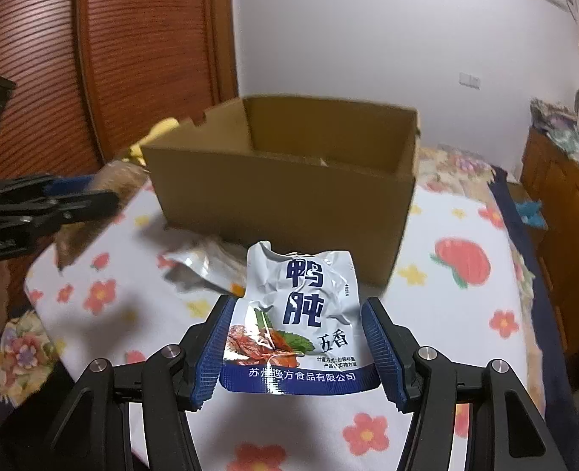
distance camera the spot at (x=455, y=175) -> It's about 1025 millimeters away.
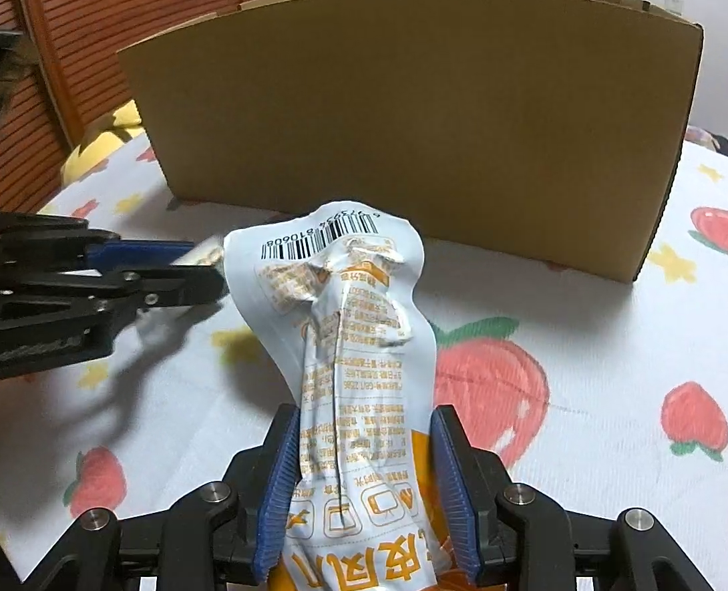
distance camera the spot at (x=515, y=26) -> It's about 112 millimeters away.
